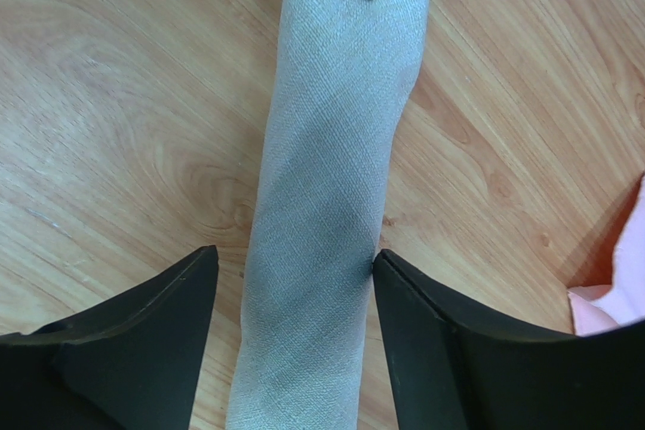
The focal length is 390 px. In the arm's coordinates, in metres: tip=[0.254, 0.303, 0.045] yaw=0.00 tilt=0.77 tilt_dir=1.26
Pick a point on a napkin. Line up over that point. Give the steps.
Napkin: at (322, 197)
Spot straight below the gripper: (293, 257)
Gap right in the picture ≈ 0.008 m
Gap up in the picture ≈ 0.024 m
Picture right, in the arm's axes = (cos(yaw), sin(yaw)) = (cos(0.00), sin(0.00)) = (1.000, 0.000)
Picture up, in the arm's axes = (-sin(yaw), cos(yaw)) = (0.000, 1.000)
Move = gap right × picture right + gap up × picture up = 0.008 × (1.000, 0.000) + 0.024 × (0.000, 1.000) = (0.008, 0.024) m
Target = tip + move = (0.254, 0.303) + (0.008, 0.024) = (0.262, 0.327) m
Length of the move = √(0.008² + 0.024²) = 0.025 m
Already lined up (within 0.02 m)? 0.025 ≥ 0.02, so no
